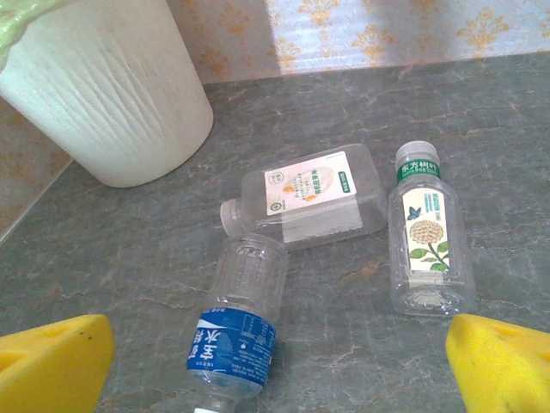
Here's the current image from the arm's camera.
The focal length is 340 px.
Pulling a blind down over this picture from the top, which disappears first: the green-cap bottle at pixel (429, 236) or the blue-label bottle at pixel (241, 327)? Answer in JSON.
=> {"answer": "the green-cap bottle"}
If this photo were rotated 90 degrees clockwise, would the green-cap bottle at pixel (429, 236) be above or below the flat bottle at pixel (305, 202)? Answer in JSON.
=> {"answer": "below"}
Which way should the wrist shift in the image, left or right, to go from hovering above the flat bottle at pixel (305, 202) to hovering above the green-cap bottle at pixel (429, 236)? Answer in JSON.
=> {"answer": "right"}
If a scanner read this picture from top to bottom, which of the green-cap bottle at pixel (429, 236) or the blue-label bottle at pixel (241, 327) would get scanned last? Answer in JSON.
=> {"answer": "the blue-label bottle"}
